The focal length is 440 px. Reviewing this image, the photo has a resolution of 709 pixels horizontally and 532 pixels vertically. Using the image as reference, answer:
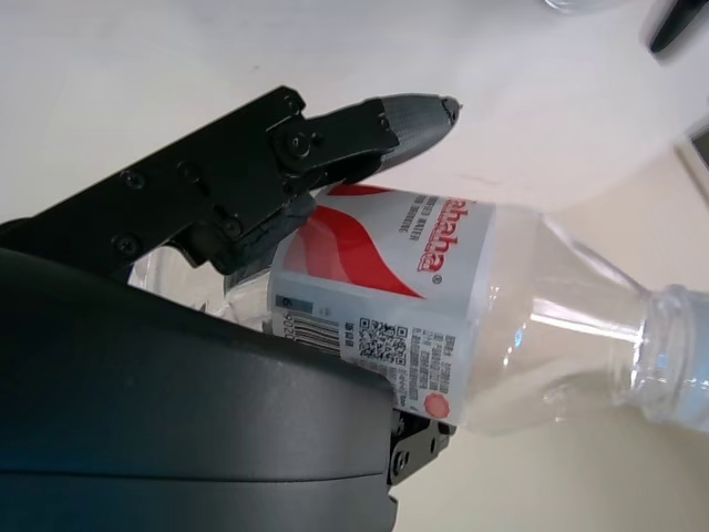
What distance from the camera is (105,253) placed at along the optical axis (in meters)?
0.068

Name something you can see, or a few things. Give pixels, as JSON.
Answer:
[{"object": "label", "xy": [388, 277]}]
